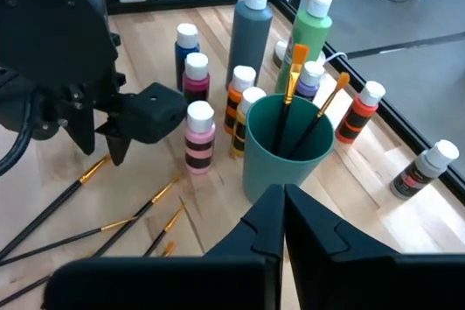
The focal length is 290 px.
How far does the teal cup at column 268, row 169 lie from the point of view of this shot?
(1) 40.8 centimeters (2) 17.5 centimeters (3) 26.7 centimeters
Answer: 3
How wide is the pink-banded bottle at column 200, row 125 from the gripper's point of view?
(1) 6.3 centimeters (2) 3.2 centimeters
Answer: 2
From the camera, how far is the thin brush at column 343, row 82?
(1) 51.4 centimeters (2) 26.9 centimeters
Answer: 2
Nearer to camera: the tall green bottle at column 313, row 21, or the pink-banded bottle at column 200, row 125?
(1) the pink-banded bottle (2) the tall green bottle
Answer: 1
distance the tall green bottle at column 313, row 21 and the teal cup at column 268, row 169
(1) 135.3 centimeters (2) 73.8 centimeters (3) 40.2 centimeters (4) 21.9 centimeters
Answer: 4
